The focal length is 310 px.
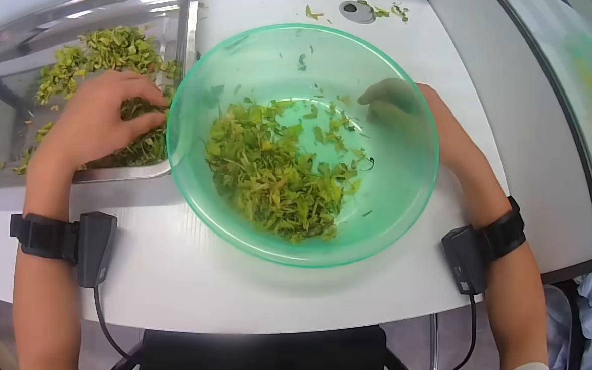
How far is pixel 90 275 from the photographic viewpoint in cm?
22.6

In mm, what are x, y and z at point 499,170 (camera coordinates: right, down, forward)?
(278, -16, 351)

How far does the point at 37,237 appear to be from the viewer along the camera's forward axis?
0.190 metres

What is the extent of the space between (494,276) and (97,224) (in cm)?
38.9

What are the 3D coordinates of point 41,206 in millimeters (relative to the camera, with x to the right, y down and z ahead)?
(-213, 20, 198)

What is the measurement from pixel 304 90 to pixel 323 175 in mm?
107

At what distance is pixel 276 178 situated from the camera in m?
0.292

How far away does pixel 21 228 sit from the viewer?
0.187 metres

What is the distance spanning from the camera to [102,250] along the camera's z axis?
0.232 m

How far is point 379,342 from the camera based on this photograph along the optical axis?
51.9 centimetres

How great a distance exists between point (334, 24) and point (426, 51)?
0.143m

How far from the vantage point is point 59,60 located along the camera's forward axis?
12.91 inches

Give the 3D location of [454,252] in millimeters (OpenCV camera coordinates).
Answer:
(162, 66, 277)

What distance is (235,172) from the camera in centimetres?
27.7

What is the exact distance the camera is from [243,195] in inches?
10.94
